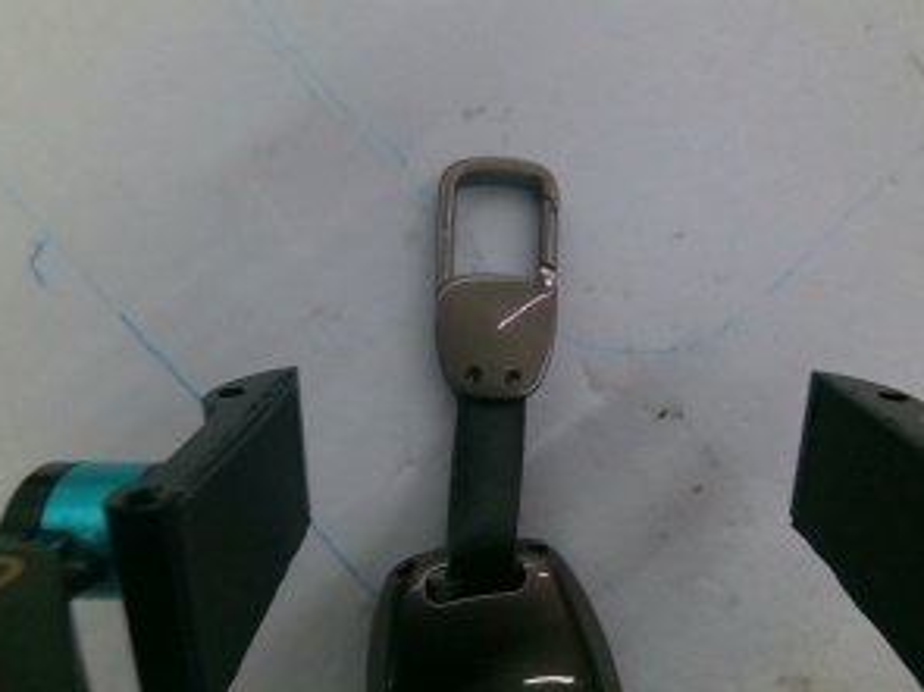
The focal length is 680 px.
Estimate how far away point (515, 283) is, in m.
0.115
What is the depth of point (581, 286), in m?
0.122
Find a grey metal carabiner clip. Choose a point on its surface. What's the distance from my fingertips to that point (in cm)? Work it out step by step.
Where the fingertips would meet: pixel (547, 414), depth ≈ 11.2 cm
Grey metal carabiner clip: pixel (493, 308), depth ≈ 11.4 cm
Ahead = object depth - fingertip depth = 11.4 - 11.2 = 0.2 cm
Right of the fingertips ≈ -0.9 cm
Down from the fingertips ≈ -1.8 cm
Straight-line distance = √(ahead² + right² + down²) = √(0.2² + (-0.9)² + (-1.8)²) = 2.0 cm
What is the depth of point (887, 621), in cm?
7.8
